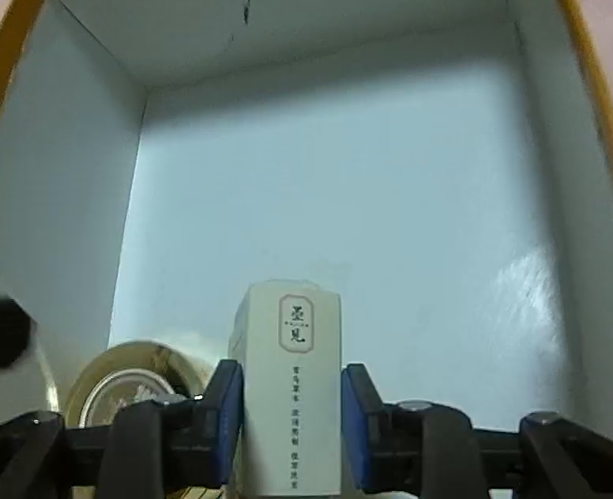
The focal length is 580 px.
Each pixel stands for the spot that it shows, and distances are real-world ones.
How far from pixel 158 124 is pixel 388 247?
0.150 metres

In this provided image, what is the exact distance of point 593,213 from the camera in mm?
147

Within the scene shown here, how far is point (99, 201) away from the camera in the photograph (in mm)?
278

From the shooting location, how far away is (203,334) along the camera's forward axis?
25.4 cm

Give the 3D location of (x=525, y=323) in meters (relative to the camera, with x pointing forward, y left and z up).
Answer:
(0.210, -0.081, -0.027)

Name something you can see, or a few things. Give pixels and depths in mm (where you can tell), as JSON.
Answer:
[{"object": "small cream carton", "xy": [295, 385], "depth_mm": 137}, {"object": "compact", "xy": [126, 391]}, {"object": "box", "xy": [580, 20], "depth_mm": 120}]

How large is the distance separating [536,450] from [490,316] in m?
0.140

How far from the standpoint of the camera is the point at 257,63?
0.300 m

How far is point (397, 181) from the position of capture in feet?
0.828

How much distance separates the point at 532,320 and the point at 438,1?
0.152m

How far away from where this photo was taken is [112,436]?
0.287ft

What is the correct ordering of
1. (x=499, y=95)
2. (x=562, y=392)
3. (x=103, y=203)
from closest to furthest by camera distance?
(x=562, y=392)
(x=499, y=95)
(x=103, y=203)

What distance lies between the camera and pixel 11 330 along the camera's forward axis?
12.5cm

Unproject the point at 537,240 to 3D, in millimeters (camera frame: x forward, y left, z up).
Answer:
(221, -90, 3)

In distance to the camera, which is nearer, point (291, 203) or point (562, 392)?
point (562, 392)

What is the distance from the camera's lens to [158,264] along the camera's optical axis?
27.7cm

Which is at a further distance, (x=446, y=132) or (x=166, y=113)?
(x=166, y=113)

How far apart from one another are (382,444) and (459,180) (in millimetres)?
166
